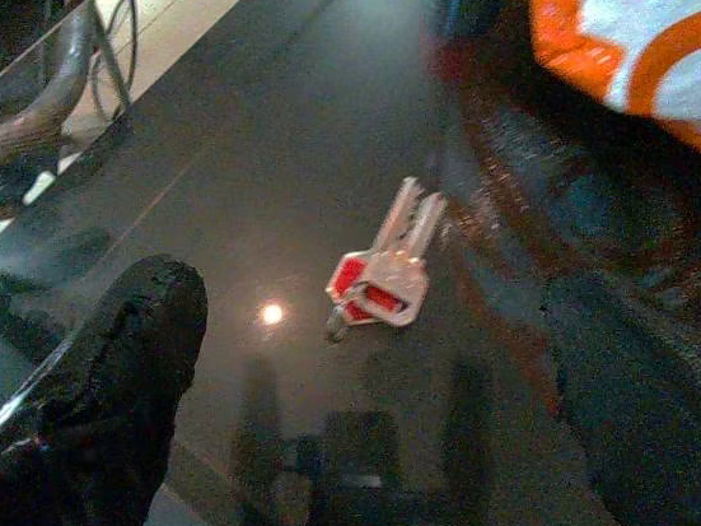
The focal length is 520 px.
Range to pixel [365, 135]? about 204 mm
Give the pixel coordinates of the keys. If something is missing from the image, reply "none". [378, 275]
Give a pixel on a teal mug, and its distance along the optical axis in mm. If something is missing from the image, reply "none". none
